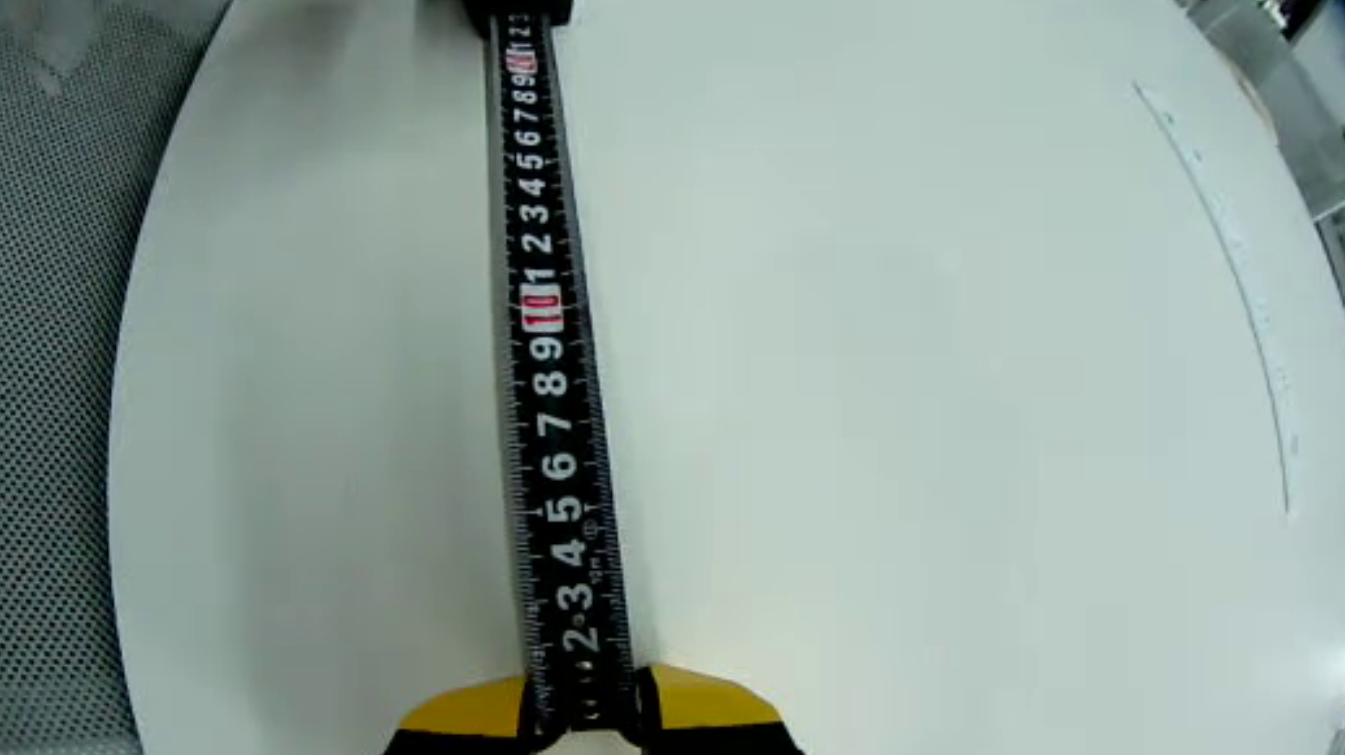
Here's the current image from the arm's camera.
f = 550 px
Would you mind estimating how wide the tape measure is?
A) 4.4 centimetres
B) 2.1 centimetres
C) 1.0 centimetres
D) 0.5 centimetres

B) 2.1 centimetres

